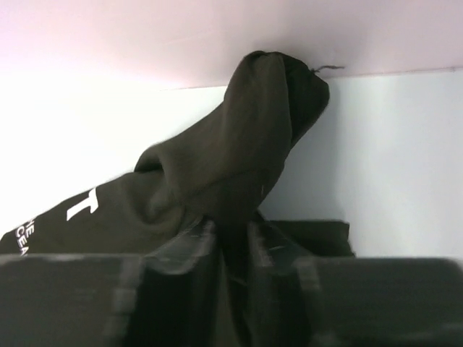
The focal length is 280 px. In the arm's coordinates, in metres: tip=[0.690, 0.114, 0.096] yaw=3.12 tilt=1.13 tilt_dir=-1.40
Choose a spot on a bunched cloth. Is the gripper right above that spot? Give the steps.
Bunched cloth: pixel (224, 166)
Where the gripper would land: (232, 207)
Error right in the picture: about 0.003 m
Error up in the picture: about 0.018 m
Picture right, in the arm's axes = (cos(yaw), sin(yaw)) = (cos(3.12), sin(3.12)) = (-1.000, 0.022)
Picture up, in the arm's axes = (-sin(yaw), cos(yaw)) = (-0.022, -1.000)
Move = error right * picture right + error up * picture up = 0.003 * (-1.000, 0.022) + 0.018 * (-0.022, -1.000) = (-0.003, -0.018) m
Target = tip + move = (0.690, 0.114) + (-0.003, -0.018) = (0.687, 0.096) m
Distance to move = sqrt((-0.003)^2 + (-0.018)^2) = 0.018 m
Lined up (within 0.02 m)? 0.018 < 0.02, so yes
